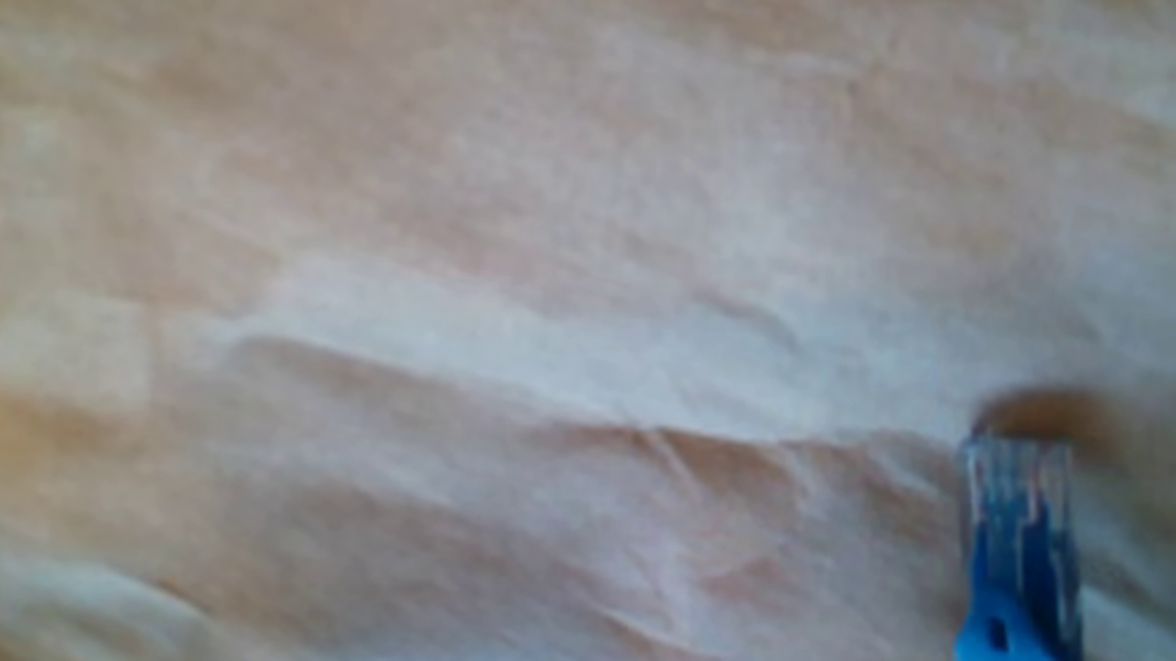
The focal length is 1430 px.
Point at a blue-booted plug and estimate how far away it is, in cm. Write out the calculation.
Position in the image: (1021, 593)
Edge pixels: (963, 621), (1080, 612)
Apparent size = √((1080 − 963)² + (621 − 612)²) = 117 px
Real size ≈ 1.4 cm
Distance from the camera = focal length × real size / apparent size = 1430 × 1.4 / 117 = 17.1 cm
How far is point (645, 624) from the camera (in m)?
0.205
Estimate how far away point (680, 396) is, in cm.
17.9
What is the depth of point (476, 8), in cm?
15.2
